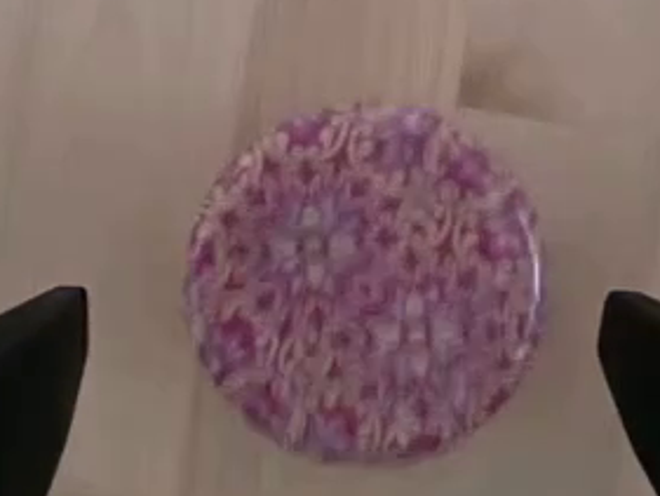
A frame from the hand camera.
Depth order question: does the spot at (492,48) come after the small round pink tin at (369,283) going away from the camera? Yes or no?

yes

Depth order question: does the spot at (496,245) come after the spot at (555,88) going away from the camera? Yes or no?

no

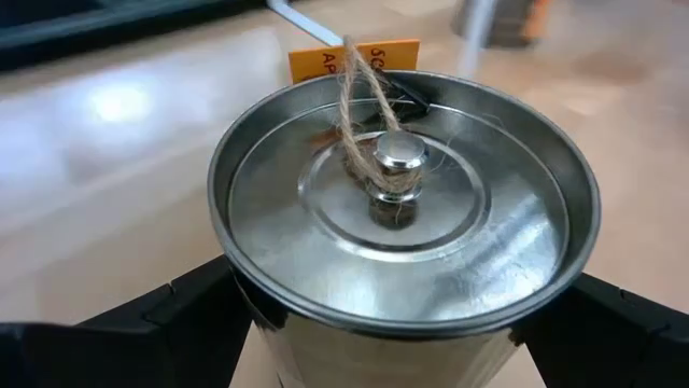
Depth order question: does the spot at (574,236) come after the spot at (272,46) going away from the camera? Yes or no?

no

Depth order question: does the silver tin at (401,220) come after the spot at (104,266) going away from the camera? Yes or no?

no

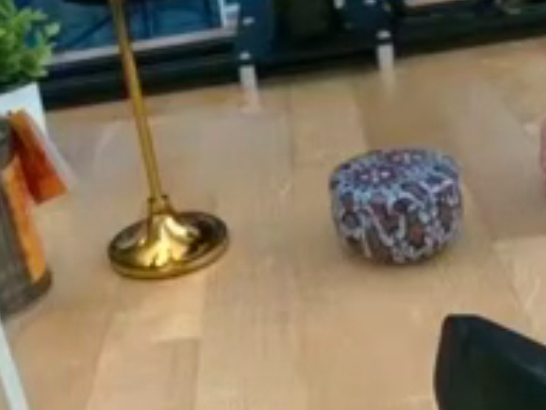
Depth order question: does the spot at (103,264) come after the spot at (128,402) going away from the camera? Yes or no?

yes

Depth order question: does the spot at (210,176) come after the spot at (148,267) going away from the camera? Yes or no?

yes

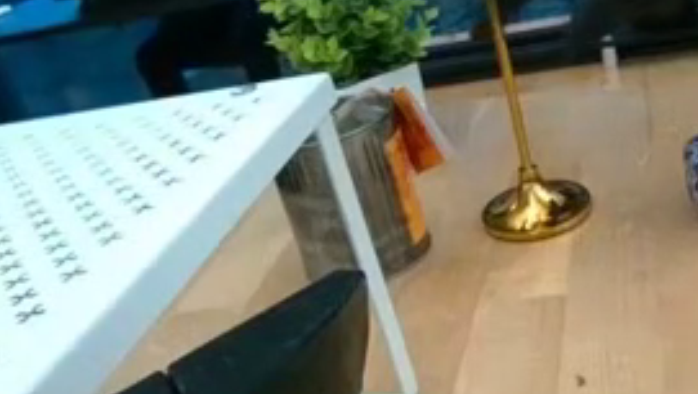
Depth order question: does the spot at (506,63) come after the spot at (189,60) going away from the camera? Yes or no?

no

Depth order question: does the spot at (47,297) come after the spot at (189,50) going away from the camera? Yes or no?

no

